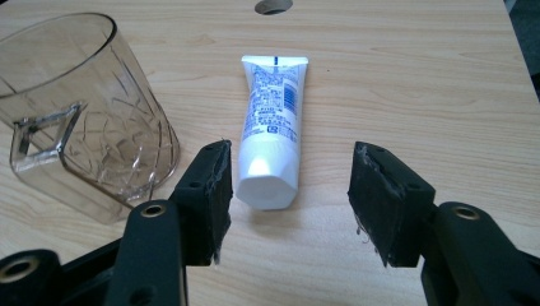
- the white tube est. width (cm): 3.6
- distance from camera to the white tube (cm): 15.5
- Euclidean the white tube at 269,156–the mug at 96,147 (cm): 9.5
